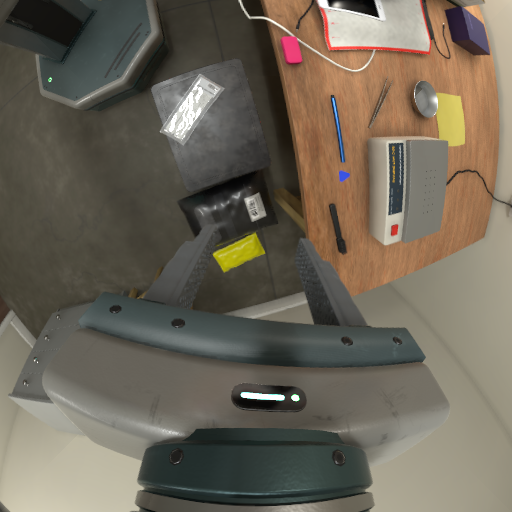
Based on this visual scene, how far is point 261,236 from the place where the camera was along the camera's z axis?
124.9cm

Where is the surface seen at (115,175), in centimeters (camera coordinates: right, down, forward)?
(-69.1, -39.6, 93.3)

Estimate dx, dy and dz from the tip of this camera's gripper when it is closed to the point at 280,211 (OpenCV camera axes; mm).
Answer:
(129, -225, 987)

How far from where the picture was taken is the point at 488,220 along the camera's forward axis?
1.731 ft

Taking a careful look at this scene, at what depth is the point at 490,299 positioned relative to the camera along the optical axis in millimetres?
572

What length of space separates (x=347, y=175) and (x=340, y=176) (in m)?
0.015

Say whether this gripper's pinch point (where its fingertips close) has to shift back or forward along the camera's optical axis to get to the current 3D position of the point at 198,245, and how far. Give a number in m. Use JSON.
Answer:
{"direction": "back", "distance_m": 0.054}

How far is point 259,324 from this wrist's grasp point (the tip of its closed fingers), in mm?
136

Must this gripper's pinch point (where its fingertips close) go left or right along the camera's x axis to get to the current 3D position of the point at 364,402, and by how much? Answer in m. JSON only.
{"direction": "right", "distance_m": 0.029}

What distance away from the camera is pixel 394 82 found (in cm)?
29.0

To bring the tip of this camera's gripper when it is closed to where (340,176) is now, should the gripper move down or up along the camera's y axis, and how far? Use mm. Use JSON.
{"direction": "up", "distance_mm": 130}

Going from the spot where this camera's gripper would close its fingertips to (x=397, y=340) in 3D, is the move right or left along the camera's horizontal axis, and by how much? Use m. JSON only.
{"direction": "right", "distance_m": 0.055}

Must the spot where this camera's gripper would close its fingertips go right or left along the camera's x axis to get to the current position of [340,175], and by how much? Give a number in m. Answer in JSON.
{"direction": "right", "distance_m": 0.150}

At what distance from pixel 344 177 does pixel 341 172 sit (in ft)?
0.038

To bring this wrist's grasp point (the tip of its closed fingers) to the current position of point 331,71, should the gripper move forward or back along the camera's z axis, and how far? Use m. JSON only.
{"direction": "forward", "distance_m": 0.068}

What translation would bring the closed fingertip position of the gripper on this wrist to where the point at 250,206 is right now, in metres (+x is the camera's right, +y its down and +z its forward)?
(-0.025, -0.209, 0.796)

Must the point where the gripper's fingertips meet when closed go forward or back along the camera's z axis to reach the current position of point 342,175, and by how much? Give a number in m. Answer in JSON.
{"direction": "forward", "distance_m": 0.165}

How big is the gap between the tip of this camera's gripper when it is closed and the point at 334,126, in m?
0.272

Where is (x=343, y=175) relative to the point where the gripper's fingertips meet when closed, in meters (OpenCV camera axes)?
(0.156, -0.133, 0.165)
